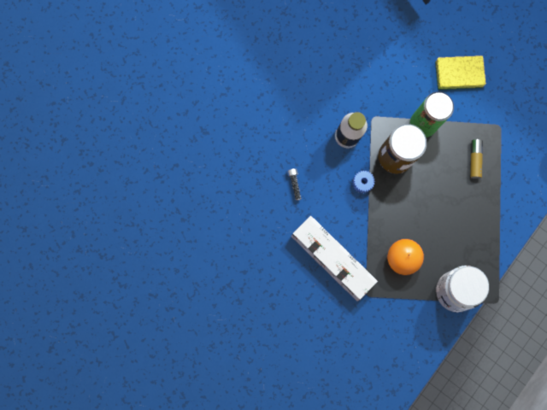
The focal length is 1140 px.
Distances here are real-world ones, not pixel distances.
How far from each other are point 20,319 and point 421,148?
764mm

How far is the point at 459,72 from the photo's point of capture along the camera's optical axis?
2116 millimetres

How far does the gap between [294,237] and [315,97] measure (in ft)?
0.883

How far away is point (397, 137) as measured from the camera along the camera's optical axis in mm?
1981

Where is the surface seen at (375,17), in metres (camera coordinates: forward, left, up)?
(2.146, -0.193, 0.354)

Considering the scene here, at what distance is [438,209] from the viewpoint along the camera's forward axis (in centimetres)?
209.1

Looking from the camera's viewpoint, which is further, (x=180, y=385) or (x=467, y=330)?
(x=467, y=330)

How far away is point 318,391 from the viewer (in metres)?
2.019

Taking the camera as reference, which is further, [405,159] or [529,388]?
[529,388]

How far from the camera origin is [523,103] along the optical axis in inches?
84.30

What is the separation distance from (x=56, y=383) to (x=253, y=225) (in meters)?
0.445

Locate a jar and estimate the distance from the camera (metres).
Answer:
[462,289], 1.969 metres

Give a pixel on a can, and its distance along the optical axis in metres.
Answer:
(432,113), 1.981 metres

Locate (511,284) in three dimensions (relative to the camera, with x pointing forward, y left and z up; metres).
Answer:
(2.957, -0.619, -0.208)

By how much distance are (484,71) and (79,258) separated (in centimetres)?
82.0

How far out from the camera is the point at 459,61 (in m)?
2.119

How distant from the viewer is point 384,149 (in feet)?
6.672

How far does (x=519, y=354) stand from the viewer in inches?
115.26

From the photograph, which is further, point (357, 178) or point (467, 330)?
point (467, 330)
